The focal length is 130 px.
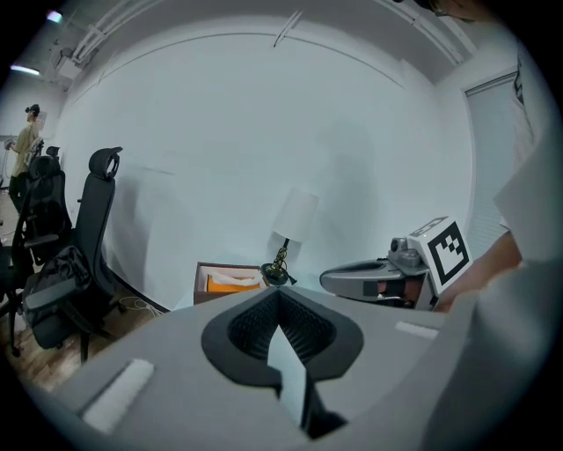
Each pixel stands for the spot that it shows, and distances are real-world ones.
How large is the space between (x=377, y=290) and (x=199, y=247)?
76.5 cm

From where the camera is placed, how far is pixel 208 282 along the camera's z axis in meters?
0.299

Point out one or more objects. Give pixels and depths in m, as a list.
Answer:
- box (227,283): 0.318 m

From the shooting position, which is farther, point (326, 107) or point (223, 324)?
point (326, 107)

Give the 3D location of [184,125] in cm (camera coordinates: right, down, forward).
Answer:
(-53.5, -54.8, 53.2)

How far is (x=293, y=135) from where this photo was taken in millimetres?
568

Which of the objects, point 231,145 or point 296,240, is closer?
point 296,240

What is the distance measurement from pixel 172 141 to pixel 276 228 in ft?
2.492

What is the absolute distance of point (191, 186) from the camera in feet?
1.951

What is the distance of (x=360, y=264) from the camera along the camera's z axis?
185 millimetres

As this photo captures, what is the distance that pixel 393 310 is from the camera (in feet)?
0.181

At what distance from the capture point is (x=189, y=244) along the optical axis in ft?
2.117

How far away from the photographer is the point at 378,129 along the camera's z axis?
0.558 metres

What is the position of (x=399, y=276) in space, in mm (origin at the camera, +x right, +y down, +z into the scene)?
(135, 59, 116)

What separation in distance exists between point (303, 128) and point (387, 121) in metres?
0.543

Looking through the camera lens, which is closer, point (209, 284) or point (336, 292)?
point (336, 292)

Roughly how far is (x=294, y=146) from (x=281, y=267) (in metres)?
0.561

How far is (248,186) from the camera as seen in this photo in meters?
0.606
